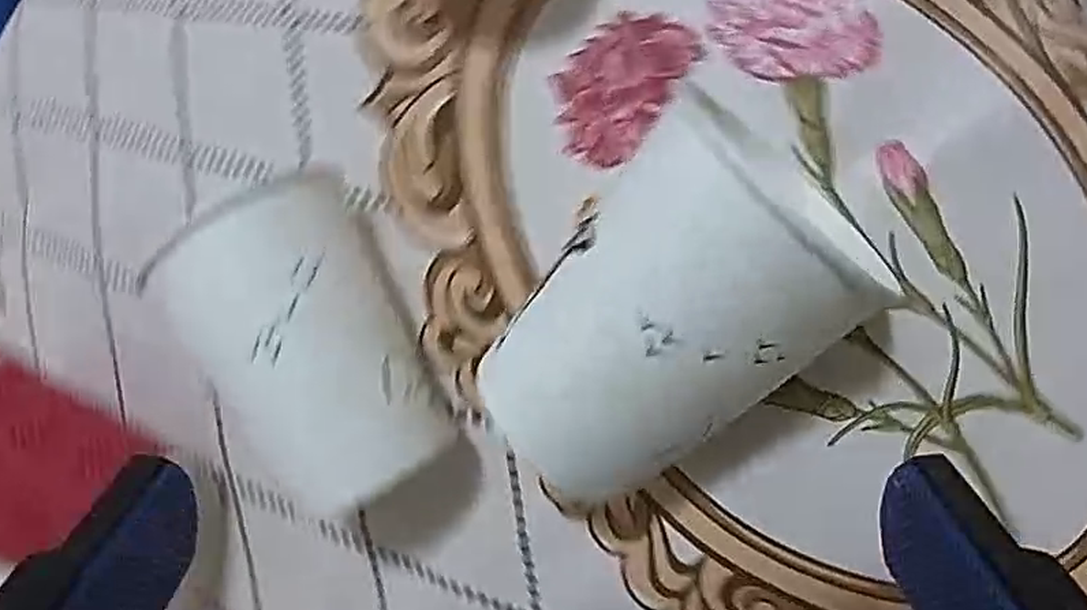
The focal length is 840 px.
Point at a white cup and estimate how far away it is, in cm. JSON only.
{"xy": [714, 269], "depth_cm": 16.8}
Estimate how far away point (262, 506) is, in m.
0.286
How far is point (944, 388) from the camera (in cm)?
20.8
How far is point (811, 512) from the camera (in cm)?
21.8
